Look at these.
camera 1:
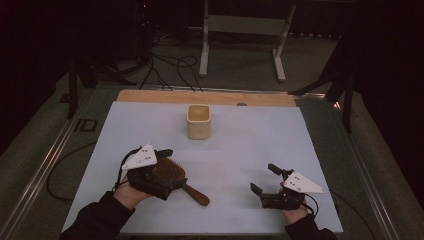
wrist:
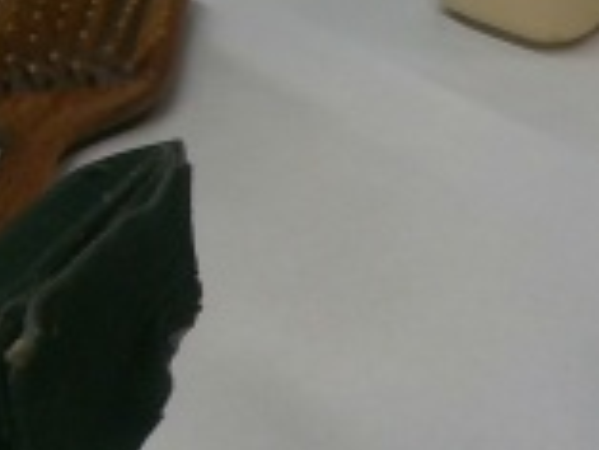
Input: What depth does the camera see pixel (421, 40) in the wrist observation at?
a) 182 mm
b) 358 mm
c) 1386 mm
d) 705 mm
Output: b
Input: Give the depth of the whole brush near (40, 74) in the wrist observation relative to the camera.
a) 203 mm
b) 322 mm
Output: b
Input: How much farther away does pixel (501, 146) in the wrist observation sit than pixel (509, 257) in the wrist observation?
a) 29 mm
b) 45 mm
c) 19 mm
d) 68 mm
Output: b
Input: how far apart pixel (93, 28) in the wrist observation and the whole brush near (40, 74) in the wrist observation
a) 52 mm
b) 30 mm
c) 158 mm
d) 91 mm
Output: b
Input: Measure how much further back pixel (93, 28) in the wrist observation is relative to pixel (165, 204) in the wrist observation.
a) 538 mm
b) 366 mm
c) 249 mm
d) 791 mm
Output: c
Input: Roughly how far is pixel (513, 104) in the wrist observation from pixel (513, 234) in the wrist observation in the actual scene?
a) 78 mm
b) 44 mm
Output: a
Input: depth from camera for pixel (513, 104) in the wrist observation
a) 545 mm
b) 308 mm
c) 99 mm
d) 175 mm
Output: b
